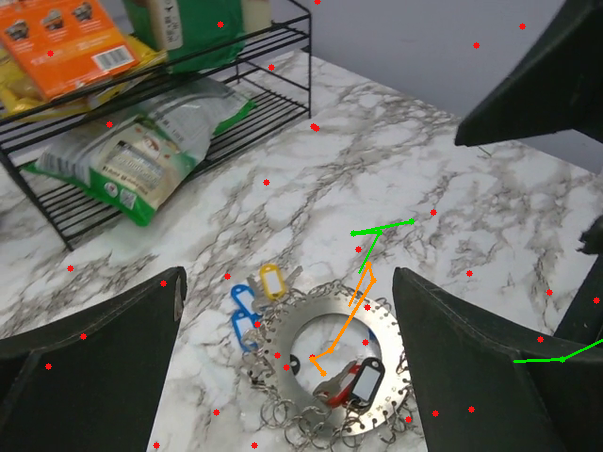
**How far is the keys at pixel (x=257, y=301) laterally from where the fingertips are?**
From here, 4.3 cm left.

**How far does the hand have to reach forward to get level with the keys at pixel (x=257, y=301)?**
11.3 cm from the fingertips.

